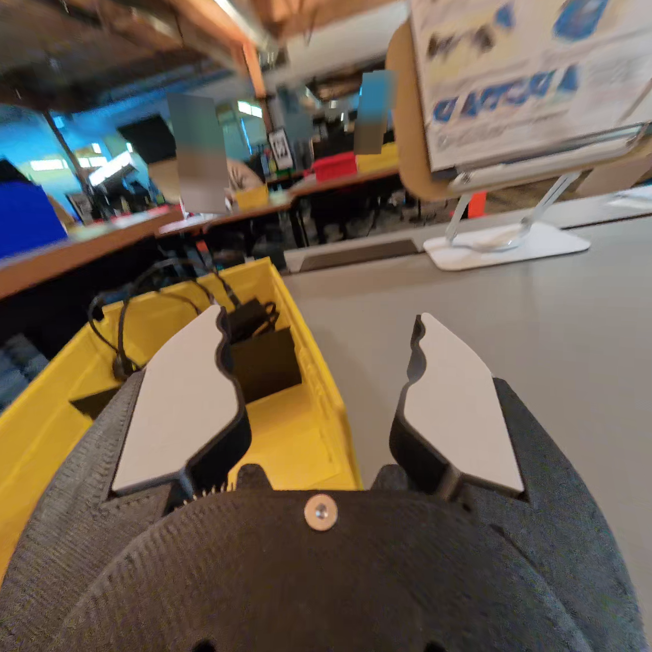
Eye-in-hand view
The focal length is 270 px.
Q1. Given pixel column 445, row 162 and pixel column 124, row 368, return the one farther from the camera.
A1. pixel column 445, row 162

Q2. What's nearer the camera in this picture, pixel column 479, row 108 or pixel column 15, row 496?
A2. pixel column 15, row 496

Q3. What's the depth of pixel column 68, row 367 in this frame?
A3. around 252 millimetres

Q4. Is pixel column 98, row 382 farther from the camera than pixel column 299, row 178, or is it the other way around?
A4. pixel column 299, row 178

